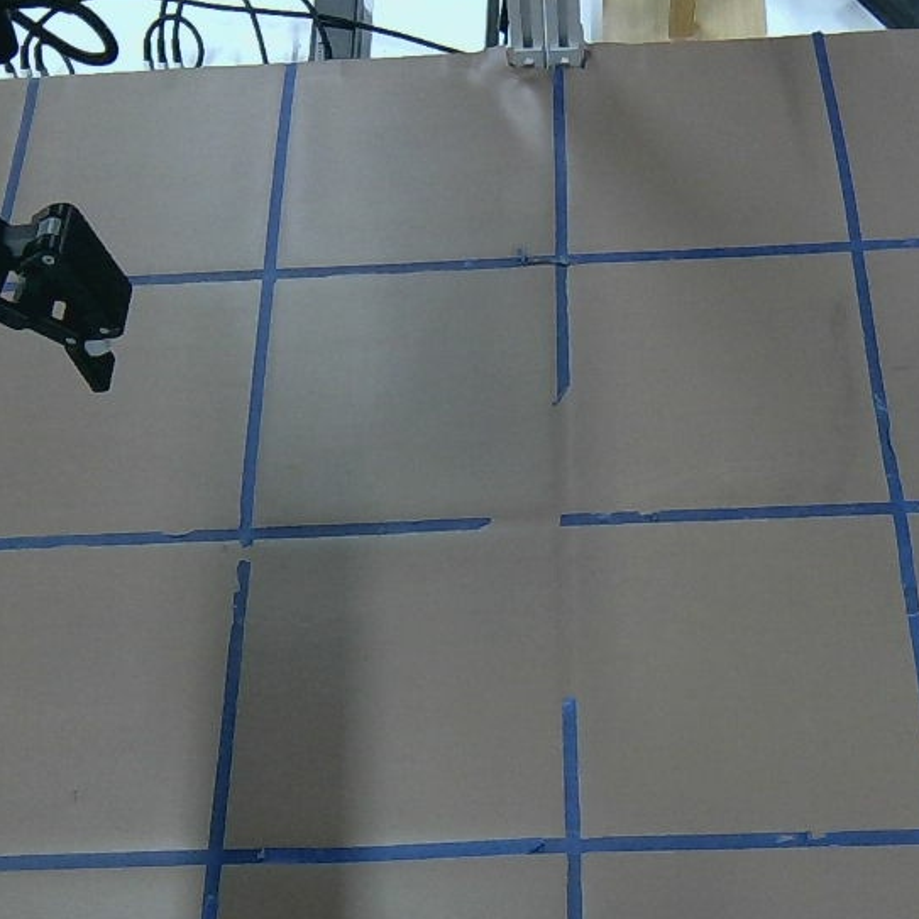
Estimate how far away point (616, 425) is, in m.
0.912
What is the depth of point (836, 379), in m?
0.920
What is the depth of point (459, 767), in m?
0.806
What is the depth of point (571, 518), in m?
0.883
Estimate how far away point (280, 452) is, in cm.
92.2
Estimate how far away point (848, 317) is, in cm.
94.2
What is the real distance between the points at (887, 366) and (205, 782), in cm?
59.6
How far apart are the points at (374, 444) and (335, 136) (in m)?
0.317
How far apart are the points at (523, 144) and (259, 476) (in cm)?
38.0
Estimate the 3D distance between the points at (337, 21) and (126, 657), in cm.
70.2
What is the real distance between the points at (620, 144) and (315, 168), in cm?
26.8
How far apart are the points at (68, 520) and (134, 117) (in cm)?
41.1
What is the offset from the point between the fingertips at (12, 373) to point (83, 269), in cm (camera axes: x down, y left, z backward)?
-3.2, -6.6, 8.0
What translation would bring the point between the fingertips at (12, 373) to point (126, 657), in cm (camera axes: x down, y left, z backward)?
16.8, 4.2, -28.0
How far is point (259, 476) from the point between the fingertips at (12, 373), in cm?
33.5
